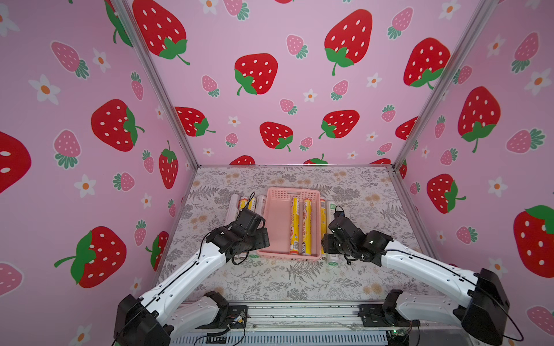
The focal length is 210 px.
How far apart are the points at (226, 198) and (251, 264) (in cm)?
37.8
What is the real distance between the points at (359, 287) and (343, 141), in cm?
71.8
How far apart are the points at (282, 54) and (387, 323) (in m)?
1.06
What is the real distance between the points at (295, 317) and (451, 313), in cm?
48.1
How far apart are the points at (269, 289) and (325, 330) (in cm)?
24.1
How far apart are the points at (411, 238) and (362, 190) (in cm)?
32.0
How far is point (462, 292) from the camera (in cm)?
42.1
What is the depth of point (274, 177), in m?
1.19
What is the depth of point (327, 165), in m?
1.27
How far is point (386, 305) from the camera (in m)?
0.68
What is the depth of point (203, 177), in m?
1.19
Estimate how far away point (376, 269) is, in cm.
86.7
